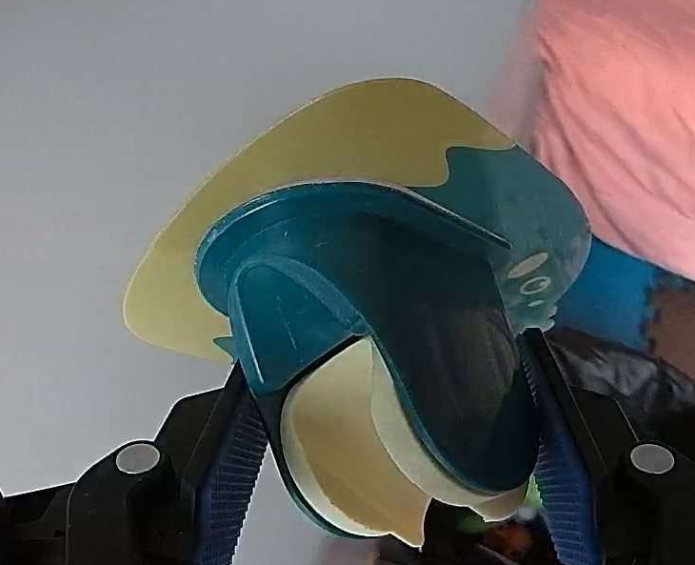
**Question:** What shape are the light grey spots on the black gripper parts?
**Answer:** Round, slightly oval

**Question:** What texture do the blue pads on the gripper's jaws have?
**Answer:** They are covered in fine ridges.

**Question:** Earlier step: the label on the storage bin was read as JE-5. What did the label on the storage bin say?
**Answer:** The storage bin's label said JE-5.

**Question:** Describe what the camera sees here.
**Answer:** A gripper with two black jaws and ridged blue pads is holding a teal and cream plastic object with a flat, yellow and teal backing. Behind it is a plain grey surface, with pink fabric in the upper right. Some dark, shiny material and a patch of blue are visible lower down on the right.

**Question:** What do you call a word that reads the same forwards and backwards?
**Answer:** A palindrome

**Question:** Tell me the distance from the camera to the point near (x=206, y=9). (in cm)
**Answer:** About 31.3 cm from the camera.

